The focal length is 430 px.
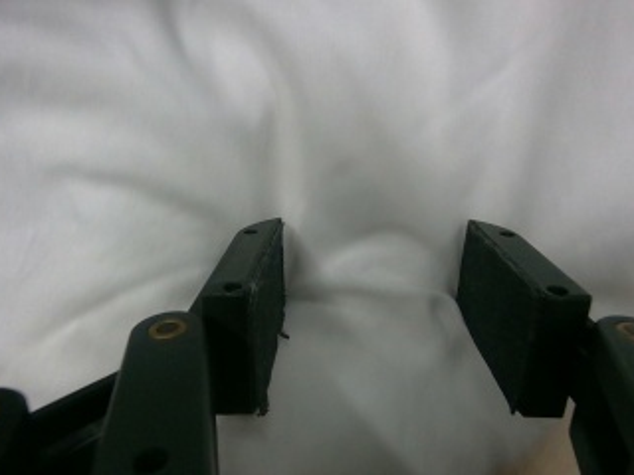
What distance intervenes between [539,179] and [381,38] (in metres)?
0.06

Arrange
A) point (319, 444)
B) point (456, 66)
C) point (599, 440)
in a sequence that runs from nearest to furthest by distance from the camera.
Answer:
point (599, 440) → point (319, 444) → point (456, 66)

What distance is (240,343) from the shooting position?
0.07 m

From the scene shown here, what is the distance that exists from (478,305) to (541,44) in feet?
0.30

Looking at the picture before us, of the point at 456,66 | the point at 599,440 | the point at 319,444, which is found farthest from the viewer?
the point at 456,66

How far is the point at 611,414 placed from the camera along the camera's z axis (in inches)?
2.36

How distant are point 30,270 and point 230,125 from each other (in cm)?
6.9

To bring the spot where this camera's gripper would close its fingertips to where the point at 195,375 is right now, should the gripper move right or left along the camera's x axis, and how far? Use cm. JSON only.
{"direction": "left", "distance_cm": 2.9}

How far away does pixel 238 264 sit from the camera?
82mm

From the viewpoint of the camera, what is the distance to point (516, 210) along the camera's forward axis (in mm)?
115

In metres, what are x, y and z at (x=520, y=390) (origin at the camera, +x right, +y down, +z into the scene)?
(0.035, 0.026, 0.072)

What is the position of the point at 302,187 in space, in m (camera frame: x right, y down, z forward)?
(-0.004, -0.014, 0.121)

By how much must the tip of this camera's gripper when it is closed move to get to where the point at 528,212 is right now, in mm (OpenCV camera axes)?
(45, -13, 3)

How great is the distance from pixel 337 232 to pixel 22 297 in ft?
0.28

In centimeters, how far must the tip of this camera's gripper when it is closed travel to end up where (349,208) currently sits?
1.5

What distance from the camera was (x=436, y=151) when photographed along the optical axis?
4.73 inches

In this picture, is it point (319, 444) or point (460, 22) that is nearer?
point (319, 444)

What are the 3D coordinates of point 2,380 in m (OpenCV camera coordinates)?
(-0.077, 0.035, 0.107)

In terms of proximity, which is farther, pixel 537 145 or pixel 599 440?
pixel 537 145

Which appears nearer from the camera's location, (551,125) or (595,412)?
(595,412)

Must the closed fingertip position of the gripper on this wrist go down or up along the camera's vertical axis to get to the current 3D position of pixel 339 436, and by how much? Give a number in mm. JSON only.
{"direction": "down", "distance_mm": 37}

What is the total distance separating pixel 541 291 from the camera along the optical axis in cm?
6.9

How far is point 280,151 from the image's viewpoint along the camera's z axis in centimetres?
12.6

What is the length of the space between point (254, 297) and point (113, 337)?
0.06 meters

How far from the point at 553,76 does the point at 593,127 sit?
2.0cm

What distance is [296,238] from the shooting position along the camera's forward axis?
11.7 centimetres

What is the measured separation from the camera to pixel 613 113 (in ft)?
0.40
